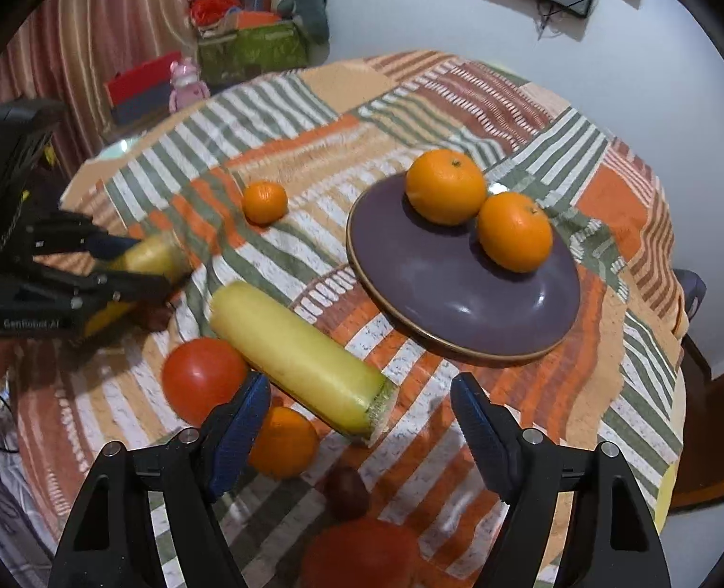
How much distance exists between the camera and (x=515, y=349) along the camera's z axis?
158 mm

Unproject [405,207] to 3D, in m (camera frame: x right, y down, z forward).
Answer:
(0.037, -0.072, 0.237)

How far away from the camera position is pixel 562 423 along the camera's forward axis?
0.146 meters

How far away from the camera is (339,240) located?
21.2cm

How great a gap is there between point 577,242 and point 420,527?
1.065 feet

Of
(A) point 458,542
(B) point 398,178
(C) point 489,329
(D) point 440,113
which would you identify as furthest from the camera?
(D) point 440,113

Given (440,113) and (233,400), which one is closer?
(233,400)

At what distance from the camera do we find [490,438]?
0.240ft

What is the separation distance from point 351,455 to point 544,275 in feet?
0.634

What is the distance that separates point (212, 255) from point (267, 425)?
0.423 ft

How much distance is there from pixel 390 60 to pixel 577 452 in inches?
20.83

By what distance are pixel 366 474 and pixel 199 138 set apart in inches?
14.09

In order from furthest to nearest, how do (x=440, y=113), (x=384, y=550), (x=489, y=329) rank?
(x=440, y=113) > (x=489, y=329) > (x=384, y=550)

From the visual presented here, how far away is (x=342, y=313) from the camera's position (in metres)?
0.170

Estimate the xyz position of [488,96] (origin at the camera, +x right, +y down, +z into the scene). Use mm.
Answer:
(192, -301, 338)

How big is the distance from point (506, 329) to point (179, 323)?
0.203 m

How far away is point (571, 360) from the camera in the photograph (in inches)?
6.34

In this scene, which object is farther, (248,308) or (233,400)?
(248,308)

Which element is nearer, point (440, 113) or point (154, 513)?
point (154, 513)

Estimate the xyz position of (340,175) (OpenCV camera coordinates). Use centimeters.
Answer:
(-2.0, -11.5, 26.8)

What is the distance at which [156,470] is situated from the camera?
5.5cm

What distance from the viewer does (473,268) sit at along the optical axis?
20.7 cm

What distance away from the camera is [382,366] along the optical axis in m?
0.153
